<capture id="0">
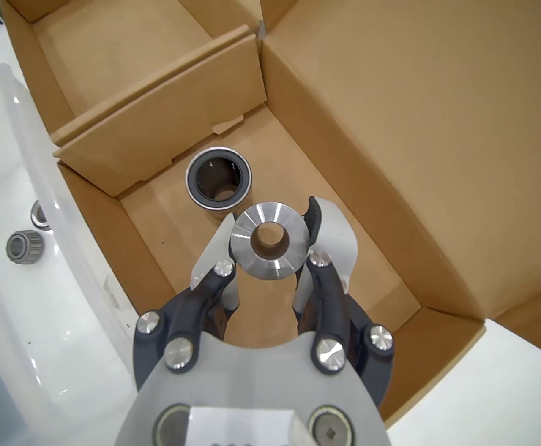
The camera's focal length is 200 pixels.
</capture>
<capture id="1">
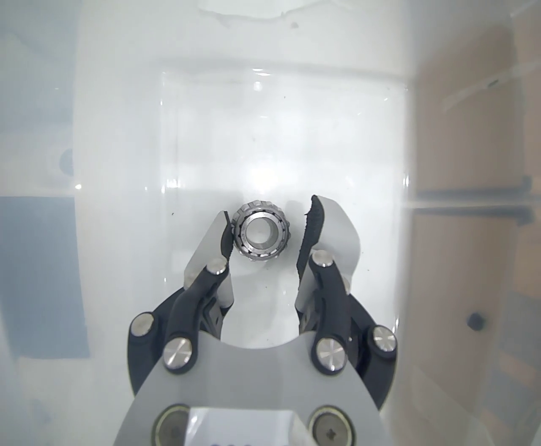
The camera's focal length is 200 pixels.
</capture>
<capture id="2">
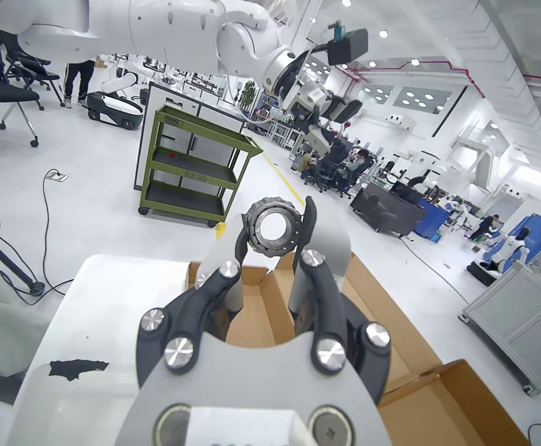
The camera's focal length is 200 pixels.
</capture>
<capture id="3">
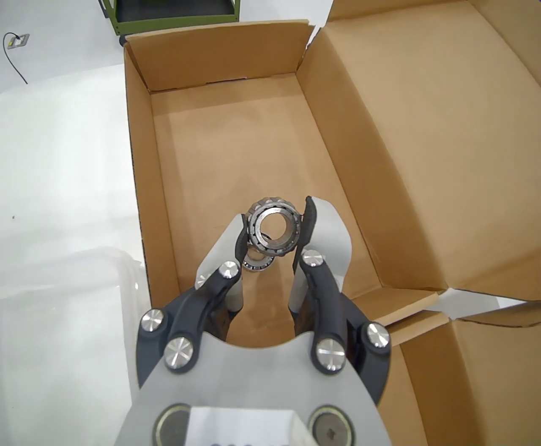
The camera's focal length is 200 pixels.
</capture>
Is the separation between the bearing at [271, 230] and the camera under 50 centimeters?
yes
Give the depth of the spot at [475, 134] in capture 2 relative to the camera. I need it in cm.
480.5 centimeters
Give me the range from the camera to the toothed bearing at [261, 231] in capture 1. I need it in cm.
12.8 centimeters
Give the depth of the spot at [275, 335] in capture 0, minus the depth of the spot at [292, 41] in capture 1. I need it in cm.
7.5 centimeters
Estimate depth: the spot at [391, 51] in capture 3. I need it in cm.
20.4 centimeters
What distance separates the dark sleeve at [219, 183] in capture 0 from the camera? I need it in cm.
19.3 centimeters
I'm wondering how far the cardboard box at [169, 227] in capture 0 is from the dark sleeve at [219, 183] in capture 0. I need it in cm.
7.6 centimeters
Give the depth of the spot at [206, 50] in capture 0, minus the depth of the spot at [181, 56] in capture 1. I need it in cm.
5.5 centimeters
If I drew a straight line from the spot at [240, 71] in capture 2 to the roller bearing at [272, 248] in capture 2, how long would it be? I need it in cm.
36.4 centimeters
